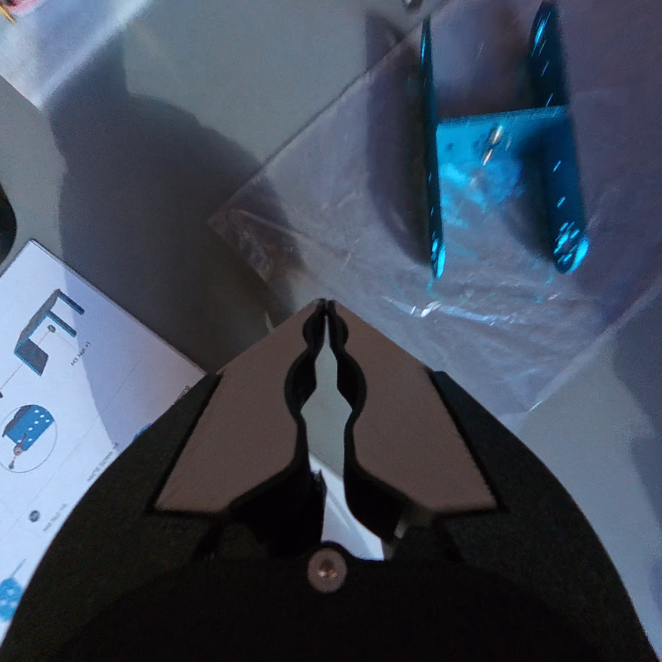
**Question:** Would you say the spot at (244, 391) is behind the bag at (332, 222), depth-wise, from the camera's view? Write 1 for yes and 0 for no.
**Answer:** 0

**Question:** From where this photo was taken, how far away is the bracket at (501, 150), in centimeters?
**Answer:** around 17.1cm

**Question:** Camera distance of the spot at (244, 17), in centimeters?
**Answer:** around 21.7cm

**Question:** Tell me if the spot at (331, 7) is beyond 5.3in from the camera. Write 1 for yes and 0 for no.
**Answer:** 1

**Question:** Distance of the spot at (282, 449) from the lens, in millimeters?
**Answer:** around 74mm

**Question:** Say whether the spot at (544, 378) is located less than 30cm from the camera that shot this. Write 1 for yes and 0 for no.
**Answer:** 1

